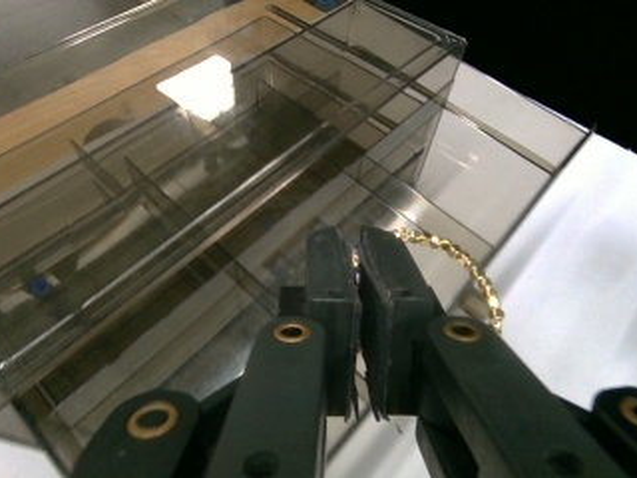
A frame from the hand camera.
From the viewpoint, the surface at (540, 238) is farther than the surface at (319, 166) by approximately 11.1 centimeters.
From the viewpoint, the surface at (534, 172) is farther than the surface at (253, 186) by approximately 15.7 centimeters.
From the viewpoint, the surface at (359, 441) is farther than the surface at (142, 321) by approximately 6.8 centimeters.
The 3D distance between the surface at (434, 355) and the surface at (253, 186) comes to 9.9 centimeters.
